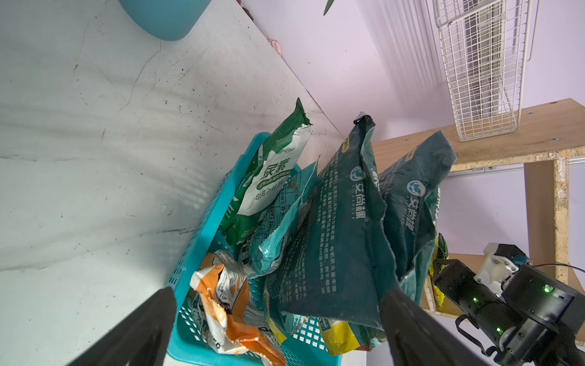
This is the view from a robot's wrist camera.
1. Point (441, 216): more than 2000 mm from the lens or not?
no
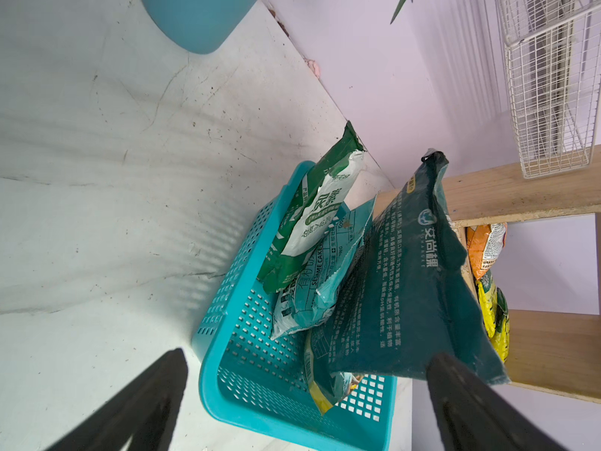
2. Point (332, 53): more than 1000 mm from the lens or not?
no
